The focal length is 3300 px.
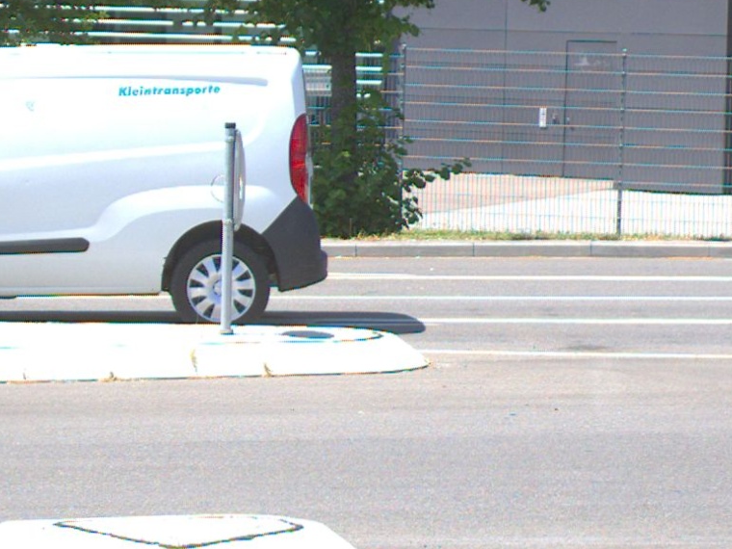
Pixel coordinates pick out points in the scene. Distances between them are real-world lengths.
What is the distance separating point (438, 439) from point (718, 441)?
1379 millimetres

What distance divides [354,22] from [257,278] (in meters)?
9.82

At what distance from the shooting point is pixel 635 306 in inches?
935

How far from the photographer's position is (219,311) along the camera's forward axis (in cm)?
2117

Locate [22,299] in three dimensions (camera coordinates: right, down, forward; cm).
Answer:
(-221, 16, 2120)

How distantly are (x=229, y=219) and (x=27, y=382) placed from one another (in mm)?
3350

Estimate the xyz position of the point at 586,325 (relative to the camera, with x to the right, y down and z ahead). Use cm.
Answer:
(150, 34, 2248)

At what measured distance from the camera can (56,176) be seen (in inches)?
830

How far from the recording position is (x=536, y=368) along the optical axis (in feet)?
64.3

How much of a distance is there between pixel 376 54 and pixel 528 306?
8018mm

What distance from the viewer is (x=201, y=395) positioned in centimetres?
1815

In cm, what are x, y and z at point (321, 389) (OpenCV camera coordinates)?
(-25, 63, 1833)

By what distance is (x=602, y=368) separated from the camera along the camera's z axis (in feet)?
64.6

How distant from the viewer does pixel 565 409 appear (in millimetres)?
17394

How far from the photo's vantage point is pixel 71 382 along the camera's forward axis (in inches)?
720

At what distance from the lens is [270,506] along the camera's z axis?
13501 mm
